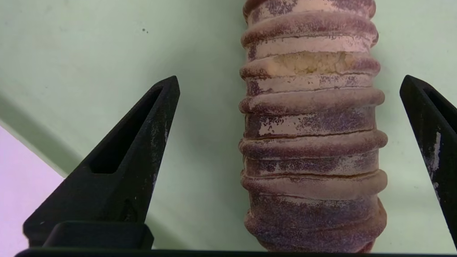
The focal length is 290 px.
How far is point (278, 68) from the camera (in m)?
0.127
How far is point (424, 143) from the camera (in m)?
0.097
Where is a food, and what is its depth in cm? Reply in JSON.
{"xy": [313, 180], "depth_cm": 12.0}
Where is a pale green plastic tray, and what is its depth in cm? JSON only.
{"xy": [109, 10], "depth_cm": 17.0}
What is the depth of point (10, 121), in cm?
16.2
